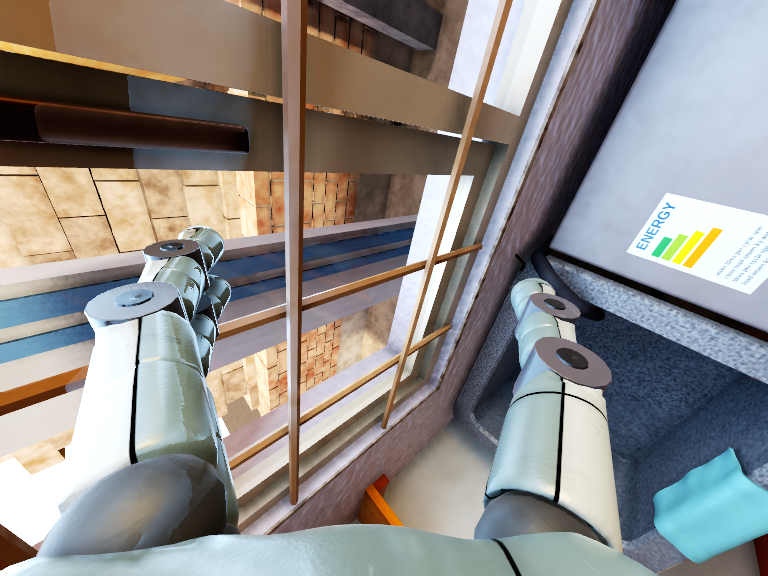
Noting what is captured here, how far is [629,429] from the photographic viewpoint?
72.5 centimetres

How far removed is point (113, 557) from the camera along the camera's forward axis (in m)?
0.03

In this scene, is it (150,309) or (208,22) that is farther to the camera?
(208,22)

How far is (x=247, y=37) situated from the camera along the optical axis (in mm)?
133

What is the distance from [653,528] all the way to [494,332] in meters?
0.48

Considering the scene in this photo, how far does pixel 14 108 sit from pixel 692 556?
96.9 centimetres

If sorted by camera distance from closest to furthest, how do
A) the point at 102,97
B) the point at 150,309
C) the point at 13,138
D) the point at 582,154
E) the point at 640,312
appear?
1. the point at 150,309
2. the point at 13,138
3. the point at 102,97
4. the point at 640,312
5. the point at 582,154

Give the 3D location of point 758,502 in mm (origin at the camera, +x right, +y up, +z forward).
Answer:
(578, -331, 424)

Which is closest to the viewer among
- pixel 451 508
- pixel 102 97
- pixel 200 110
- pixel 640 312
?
pixel 102 97

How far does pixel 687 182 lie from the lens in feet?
1.33

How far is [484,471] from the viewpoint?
85.1cm

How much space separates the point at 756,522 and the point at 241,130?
2.780 ft

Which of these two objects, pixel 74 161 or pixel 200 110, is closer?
pixel 74 161

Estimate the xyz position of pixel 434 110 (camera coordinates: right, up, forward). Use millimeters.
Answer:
(44, 155, 241)

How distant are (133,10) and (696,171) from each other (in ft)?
2.04

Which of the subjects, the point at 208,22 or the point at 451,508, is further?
the point at 451,508

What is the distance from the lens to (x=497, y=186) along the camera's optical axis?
396 mm

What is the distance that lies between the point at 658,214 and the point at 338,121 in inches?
20.54

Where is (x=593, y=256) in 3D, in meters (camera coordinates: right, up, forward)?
(0.387, 0.058, 0.508)

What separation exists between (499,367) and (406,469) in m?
0.42

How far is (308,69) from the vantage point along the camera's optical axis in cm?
15.8

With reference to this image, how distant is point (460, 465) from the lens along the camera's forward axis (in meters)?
0.85

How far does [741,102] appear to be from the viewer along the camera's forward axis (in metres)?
0.35
